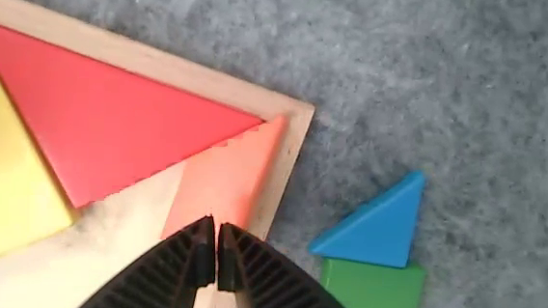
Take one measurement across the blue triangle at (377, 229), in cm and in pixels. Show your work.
Real size ≈ 2.5 cm
Edges: (361, 206), (402, 266)
Size in the image = sqrt((402 - 361)^2 + (266 - 206)^2) = 73 px
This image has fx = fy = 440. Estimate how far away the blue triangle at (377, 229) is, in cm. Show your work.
Distance from the camera = focal length * real size / size in the image = 440 * 2.5 / 73 = 15.1 cm
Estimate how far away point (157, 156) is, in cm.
14.3
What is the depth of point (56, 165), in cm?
14.3
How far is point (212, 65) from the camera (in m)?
0.149
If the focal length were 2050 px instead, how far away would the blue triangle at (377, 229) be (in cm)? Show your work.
Distance from the camera = focal length * real size / size in the image = 2050 * 2.5 / 73 = 70.2 cm
